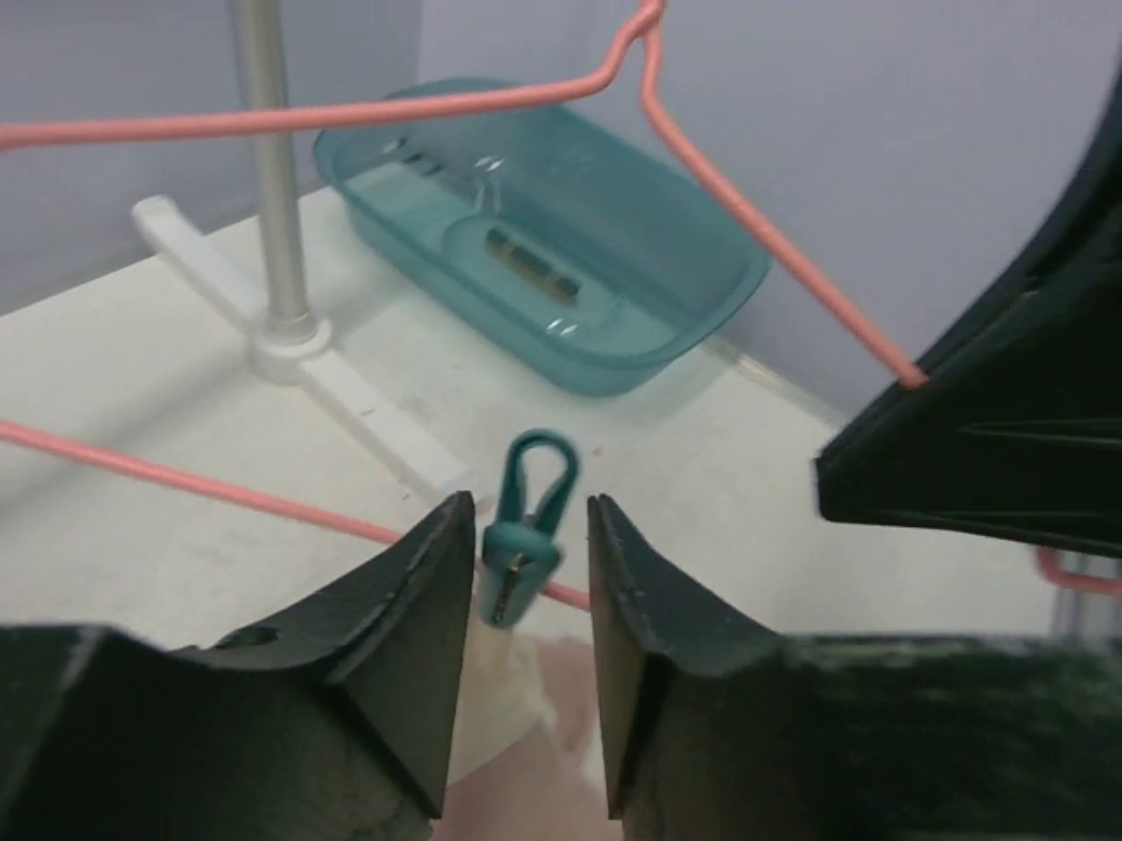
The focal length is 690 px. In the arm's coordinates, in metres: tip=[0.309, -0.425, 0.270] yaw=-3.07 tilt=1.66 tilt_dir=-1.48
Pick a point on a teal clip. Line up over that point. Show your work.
Teal clip: at (512, 565)
Where the gripper would land: (510, 582)
Error right in the picture ≈ 0.000 m
Error up in the picture ≈ 0.005 m
Picture right, in the arm's axes = (cos(yaw), sin(yaw)) = (cos(-3.07), sin(-3.07)) = (-0.997, -0.072)
Picture up, in the arm's axes = (-sin(yaw), cos(yaw)) = (0.072, -0.997)
Move = error right · picture right + error up · picture up = 0.000 · (-0.997, -0.072) + 0.005 · (0.072, -0.997) = (0.000, -0.005) m
New position = tip + move = (0.309, -0.425) + (0.000, -0.005) = (0.309, -0.430) m
Distance to move = √(0.000² + (-0.005)²) = 0.005 m
Lined up to begin with (within 0.02 m)? 0.005 < 0.02, so yes
